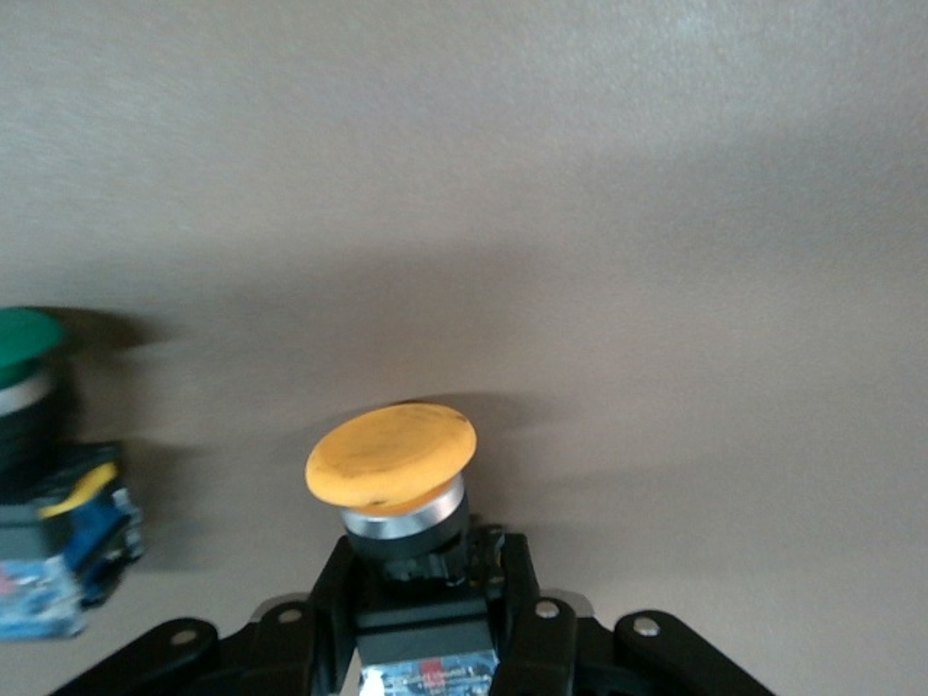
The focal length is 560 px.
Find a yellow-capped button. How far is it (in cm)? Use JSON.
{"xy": [387, 460], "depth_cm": 12.2}
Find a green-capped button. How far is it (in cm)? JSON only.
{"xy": [31, 332], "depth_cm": 12.9}
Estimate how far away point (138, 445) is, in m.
0.151
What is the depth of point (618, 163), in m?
0.127
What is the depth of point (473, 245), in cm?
13.3
